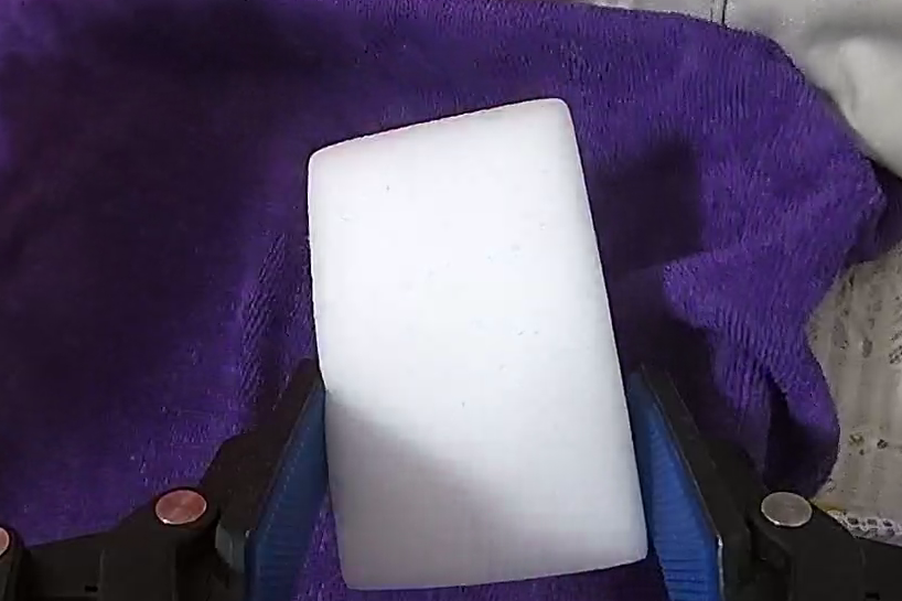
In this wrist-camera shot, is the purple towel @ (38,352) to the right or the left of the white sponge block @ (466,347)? left
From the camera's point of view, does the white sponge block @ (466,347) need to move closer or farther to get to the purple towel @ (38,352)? farther
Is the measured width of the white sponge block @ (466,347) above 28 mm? yes
